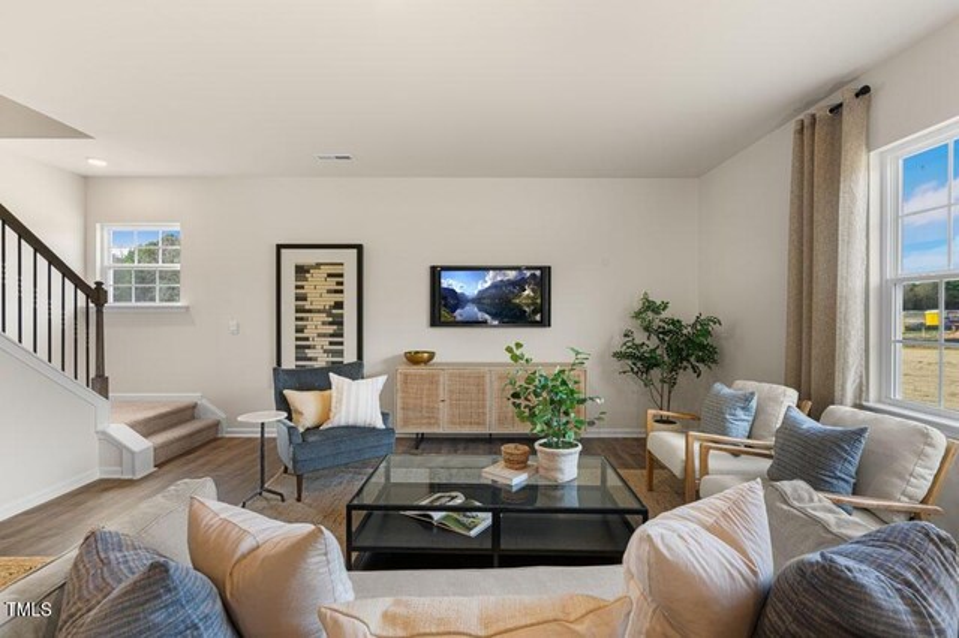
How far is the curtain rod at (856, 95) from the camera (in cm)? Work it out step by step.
Edges: (828, 112), (871, 87)
True size ~ 29.3 cm
Apparent size = sqrt((871 - 828)**2 + (112 - 87)**2) = 50 px
Focal length ~ 460 px
Distance = focal length * true size / apparent size = 460 * 29.3 / 50 = 269.6 cm
